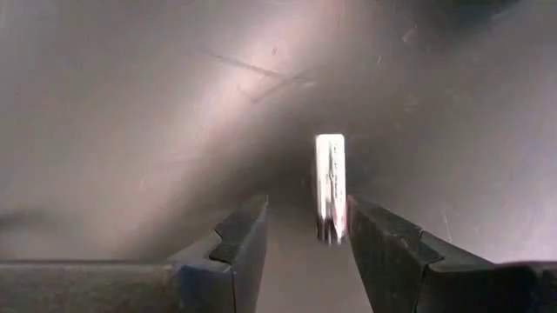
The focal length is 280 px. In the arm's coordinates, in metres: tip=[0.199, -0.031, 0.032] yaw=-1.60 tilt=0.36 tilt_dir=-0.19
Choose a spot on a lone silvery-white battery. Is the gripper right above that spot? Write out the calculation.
Lone silvery-white battery: at (331, 186)
Spot straight below the gripper: (298, 198)
Offset right in the image: about 0.015 m
Offset up in the image: about 0.006 m
Image right, in the arm's axes = (cos(yaw), sin(yaw)) = (cos(-1.60), sin(-1.60)) = (-0.029, -1.000)
Image up, in the arm's axes = (-sin(yaw), cos(yaw)) = (1.000, -0.029)
Move = offset right * image right + offset up * image up = 0.015 * (-0.029, -1.000) + 0.006 * (1.000, -0.029) = (0.006, -0.015) m
Goal = tip + move = (0.199, -0.031) + (0.006, -0.015) = (0.205, -0.046) m
Length of the move = sqrt(0.006^2 + (-0.015)^2) = 0.016 m
Lined up (within 0.02 m)? 0.016 < 0.02, so yes
